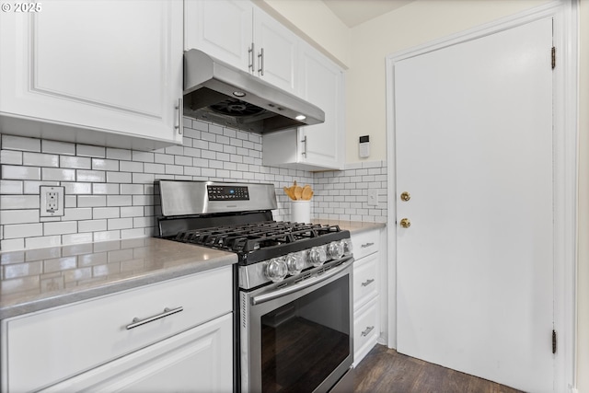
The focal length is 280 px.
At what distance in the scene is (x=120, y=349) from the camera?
0.74m

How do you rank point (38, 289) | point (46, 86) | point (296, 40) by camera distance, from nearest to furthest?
point (38, 289) → point (46, 86) → point (296, 40)

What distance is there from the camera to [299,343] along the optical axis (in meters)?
1.24

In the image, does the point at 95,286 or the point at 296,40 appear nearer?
the point at 95,286

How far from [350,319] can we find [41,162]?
166 centimetres

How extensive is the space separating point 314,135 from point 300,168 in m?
0.39

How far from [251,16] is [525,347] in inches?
96.9

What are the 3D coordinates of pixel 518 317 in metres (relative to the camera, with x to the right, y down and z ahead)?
(1.32, 0.72, 1.64)

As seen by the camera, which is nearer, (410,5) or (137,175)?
(137,175)

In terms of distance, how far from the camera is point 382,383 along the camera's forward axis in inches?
65.9

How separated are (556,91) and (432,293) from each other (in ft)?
4.59

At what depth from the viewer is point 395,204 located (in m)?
2.08

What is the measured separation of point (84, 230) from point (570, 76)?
8.36ft

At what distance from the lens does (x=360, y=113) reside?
2275mm

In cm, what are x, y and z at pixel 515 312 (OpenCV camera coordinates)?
(131, 69, 164)

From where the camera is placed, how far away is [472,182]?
1.77m

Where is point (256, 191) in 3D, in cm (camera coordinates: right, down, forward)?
(-26, -3, 192)

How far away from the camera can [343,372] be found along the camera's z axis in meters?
1.51

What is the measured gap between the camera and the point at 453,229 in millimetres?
1838

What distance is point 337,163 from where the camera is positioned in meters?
2.27

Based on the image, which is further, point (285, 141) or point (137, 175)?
point (285, 141)

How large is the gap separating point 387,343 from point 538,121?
69.5 inches

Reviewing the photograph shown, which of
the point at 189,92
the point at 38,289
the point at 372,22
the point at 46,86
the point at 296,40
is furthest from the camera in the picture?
the point at 372,22
